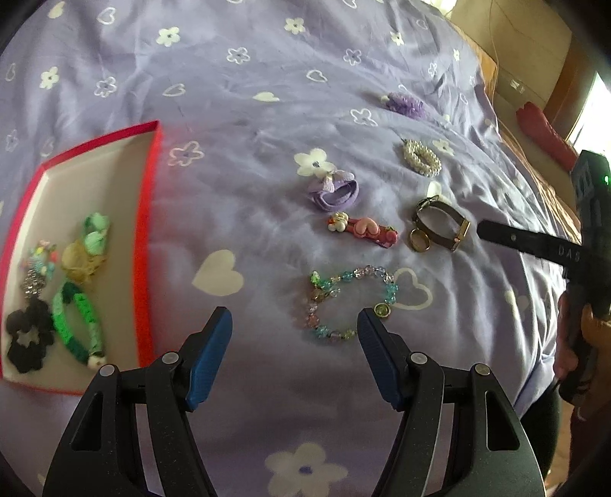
Prompt: how far apart the spot at pixel (181,328) and the spot at pixel (361,111)
1: 14.2 in
2: 26.6 in
Response: 1

Prompt: Which lies at a shorter distance from the camera: the spot at pixel (361,111) or the spot at pixel (181,328)?
1: the spot at pixel (181,328)
2: the spot at pixel (361,111)
Response: 1

Prompt: Is the spot at pixel (416,201) at a shallower depth than the spot at pixel (239,306)?
1: No
2: Yes
Response: 1

Prompt: closest to cam between the spot at pixel (322,244) and the spot at pixel (175,110)?
1: the spot at pixel (322,244)
2: the spot at pixel (175,110)
Response: 1

Prompt: How long would a straight line from the spot at pixel (427,371) to the spot at pixel (322,244) be?
1: 5.1 in
2: 7.9 in
Response: 1

Prompt: distance camera the spot at pixel (427,371)
1: 2.5 in
2: 4.3 in
3: 1.5 in
Response: 1

